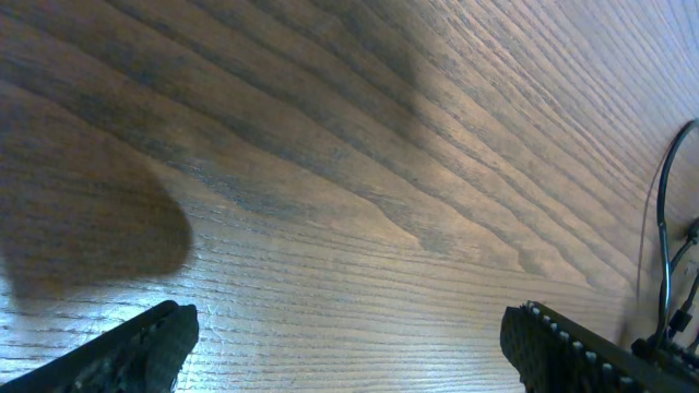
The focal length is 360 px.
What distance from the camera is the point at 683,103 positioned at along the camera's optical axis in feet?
0.918

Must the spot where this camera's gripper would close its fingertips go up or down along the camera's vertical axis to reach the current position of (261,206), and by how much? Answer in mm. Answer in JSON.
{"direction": "up", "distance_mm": 30}

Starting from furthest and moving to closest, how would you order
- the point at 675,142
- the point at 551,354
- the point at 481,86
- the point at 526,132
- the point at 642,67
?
the point at 675,142
the point at 642,67
the point at 526,132
the point at 481,86
the point at 551,354

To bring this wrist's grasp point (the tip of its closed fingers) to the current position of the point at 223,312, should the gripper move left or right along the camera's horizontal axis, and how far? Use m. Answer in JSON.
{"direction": "left", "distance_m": 0.043}

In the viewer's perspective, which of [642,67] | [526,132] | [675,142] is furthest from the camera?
[675,142]

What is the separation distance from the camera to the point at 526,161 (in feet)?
0.623

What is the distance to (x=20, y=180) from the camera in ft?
0.283

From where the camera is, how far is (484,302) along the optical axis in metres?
0.197

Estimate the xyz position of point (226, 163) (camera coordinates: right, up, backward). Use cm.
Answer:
(-3.9, 1.1, -11.1)

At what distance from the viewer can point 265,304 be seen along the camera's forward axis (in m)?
0.128

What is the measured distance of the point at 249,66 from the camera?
10.8cm

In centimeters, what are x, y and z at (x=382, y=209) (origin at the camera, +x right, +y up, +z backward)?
(1.3, -0.5, -14.6)

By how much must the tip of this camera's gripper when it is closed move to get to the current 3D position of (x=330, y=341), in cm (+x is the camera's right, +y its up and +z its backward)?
(-0.8, -2.6, -5.2)

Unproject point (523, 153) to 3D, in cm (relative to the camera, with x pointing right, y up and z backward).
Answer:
(9.1, 2.3, -18.7)

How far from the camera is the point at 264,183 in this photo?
0.119m

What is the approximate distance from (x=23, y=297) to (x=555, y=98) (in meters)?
0.234

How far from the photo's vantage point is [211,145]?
0.107 m

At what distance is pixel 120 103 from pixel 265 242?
6.0 cm

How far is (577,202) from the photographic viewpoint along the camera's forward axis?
0.227m

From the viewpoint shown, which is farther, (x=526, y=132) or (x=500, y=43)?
(x=526, y=132)

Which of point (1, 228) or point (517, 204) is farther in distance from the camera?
point (517, 204)

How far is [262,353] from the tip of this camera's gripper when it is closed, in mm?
55

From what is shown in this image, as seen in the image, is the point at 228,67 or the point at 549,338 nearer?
the point at 549,338

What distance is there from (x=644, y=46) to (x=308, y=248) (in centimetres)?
25.7

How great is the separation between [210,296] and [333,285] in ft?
0.154

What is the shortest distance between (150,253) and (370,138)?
84 millimetres

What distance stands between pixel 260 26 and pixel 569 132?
18.3 cm
